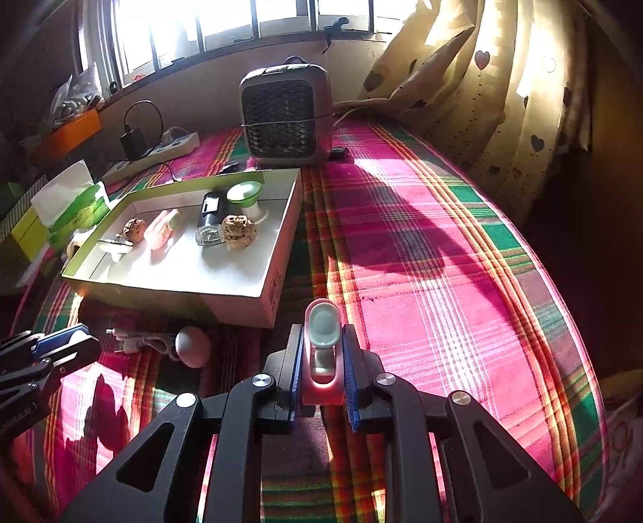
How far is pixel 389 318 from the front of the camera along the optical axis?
0.500 ft

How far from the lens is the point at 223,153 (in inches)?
14.64

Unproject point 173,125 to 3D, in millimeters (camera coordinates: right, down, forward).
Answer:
(-385, -382, 487)

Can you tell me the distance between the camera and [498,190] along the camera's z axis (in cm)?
61.0

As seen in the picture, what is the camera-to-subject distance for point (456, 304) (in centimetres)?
15.4

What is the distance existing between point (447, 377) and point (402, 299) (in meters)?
0.06

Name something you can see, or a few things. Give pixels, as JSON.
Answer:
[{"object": "curtain", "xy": [502, 101]}]

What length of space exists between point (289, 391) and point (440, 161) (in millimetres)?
355

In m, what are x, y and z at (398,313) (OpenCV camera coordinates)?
(0.052, 0.028, 0.154)

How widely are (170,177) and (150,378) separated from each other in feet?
1.07

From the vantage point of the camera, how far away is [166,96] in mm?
429

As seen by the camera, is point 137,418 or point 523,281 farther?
point 523,281

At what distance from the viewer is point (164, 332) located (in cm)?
15.2

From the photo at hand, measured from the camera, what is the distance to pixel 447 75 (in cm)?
33.0

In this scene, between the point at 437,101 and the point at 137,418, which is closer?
the point at 137,418

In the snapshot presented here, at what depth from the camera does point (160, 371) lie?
0.437 feet

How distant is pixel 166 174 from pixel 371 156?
1.107ft

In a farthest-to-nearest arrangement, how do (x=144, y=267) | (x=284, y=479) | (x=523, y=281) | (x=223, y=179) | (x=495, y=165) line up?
(x=495, y=165) → (x=223, y=179) → (x=144, y=267) → (x=523, y=281) → (x=284, y=479)
